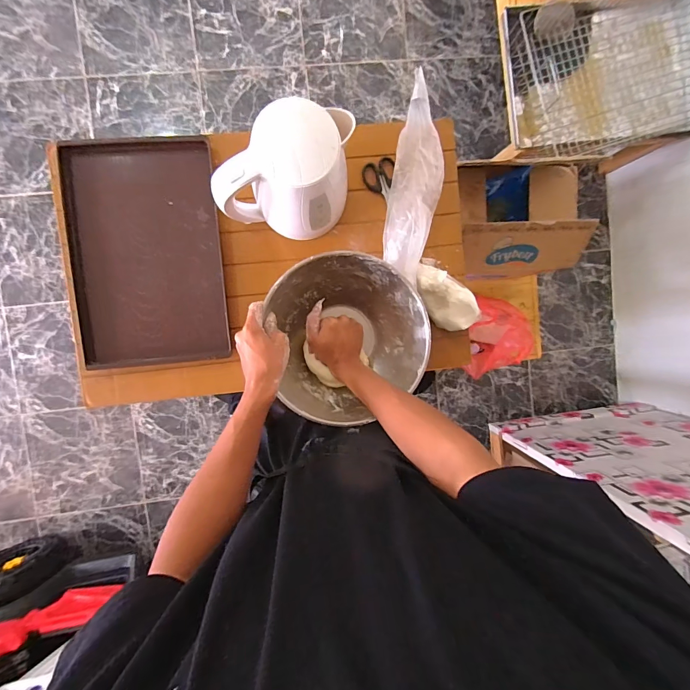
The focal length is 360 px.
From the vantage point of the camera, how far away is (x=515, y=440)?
48.94 inches

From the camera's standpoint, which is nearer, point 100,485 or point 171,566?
point 171,566

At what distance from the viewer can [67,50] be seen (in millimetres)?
1218

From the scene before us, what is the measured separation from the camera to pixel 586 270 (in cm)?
144.6

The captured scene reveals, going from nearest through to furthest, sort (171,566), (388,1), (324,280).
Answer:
(171,566) < (324,280) < (388,1)

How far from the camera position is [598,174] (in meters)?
1.41

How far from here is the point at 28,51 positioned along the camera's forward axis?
3.964 feet

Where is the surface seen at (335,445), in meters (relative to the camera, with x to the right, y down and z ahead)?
(-0.015, 0.150, 0.549)

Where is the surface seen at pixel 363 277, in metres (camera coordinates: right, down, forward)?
(0.031, -0.113, 0.599)

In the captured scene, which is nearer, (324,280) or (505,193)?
(324,280)

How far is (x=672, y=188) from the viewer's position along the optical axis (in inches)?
45.42

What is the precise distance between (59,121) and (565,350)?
6.794ft

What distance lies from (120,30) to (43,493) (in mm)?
1689

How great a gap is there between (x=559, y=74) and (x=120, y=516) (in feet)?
6.79

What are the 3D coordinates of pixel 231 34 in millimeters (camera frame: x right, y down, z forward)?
(-401, -1099, 1257)

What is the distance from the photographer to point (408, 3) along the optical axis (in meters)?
1.30

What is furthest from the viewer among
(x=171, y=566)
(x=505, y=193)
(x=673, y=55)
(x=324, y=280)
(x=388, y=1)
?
(x=388, y=1)

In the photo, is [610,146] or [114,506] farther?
[114,506]

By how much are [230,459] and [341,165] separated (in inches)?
16.21

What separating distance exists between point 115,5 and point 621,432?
2218 mm

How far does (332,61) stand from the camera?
130.3 cm

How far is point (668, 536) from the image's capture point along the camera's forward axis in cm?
71.5

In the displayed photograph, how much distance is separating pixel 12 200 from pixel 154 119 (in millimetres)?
575
